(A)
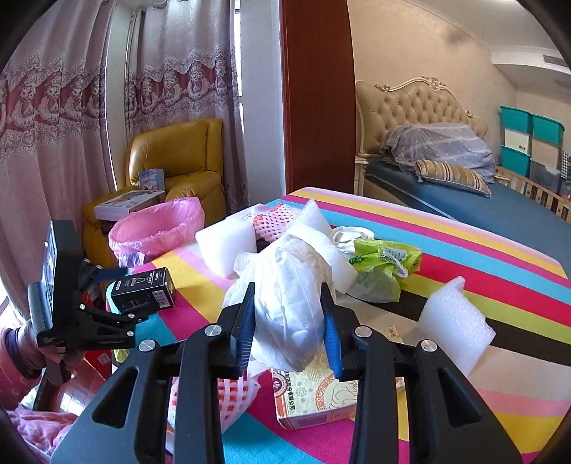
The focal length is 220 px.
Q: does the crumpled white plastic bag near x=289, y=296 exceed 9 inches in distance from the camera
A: no
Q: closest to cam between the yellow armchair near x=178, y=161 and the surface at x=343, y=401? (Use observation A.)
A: the surface at x=343, y=401
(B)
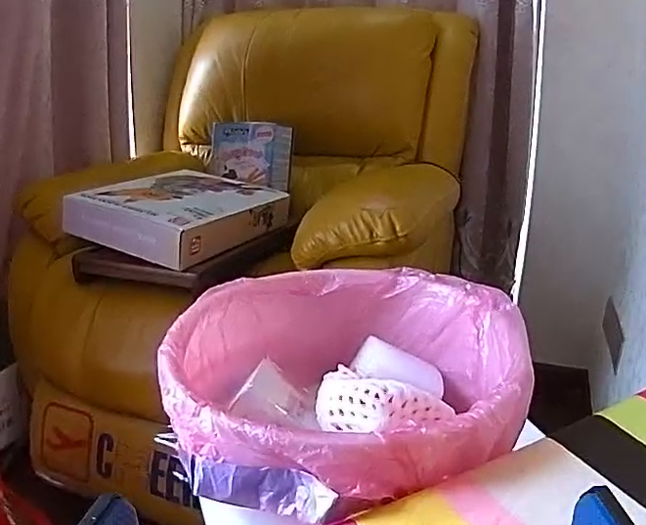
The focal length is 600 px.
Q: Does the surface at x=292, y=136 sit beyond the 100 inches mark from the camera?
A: no
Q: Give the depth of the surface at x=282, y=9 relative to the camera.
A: 65.1 inches
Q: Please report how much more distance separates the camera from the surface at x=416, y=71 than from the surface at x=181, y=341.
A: 42.0 inches
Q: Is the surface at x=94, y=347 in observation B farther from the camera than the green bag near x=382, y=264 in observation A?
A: yes
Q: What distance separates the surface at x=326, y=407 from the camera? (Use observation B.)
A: 14.0 inches
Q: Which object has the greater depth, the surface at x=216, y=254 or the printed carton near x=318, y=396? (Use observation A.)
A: the surface at x=216, y=254
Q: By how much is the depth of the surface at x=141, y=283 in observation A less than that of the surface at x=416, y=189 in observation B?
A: 35.0 inches
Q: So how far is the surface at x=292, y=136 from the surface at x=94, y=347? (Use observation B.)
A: 30.0 inches
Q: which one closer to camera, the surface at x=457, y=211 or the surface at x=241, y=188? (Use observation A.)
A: the surface at x=457, y=211
